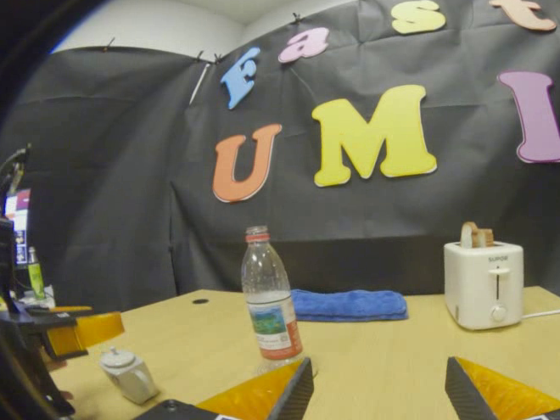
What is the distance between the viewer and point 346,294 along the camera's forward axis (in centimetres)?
66.0

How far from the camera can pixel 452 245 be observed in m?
0.476

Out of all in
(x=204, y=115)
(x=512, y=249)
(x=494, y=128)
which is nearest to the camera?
(x=512, y=249)

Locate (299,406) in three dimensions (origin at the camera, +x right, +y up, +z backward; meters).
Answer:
(-0.001, -0.107, -0.102)

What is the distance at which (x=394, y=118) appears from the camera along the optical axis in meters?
0.676

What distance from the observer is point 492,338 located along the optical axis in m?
0.281

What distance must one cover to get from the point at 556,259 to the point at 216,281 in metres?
1.132

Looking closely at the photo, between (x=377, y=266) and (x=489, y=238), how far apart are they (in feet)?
1.079

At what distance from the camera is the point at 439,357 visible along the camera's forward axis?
280 mm

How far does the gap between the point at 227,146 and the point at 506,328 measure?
117.4 cm

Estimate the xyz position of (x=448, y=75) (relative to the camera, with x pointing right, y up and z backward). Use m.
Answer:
(0.424, 0.464, -0.588)

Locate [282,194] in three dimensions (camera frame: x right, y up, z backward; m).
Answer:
(0.008, 0.055, -0.885)

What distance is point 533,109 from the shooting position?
1.306ft

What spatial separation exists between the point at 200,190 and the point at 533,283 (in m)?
1.251

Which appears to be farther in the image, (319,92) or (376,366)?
(319,92)

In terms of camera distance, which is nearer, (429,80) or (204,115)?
(429,80)

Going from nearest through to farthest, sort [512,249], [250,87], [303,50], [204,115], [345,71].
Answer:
[512,249]
[345,71]
[303,50]
[250,87]
[204,115]

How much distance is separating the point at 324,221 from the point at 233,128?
696mm

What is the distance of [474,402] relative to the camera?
0.202ft

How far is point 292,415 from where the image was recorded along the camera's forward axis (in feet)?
0.305

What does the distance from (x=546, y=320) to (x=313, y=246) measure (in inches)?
24.75

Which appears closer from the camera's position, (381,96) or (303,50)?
(381,96)

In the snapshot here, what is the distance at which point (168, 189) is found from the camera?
1.333 metres
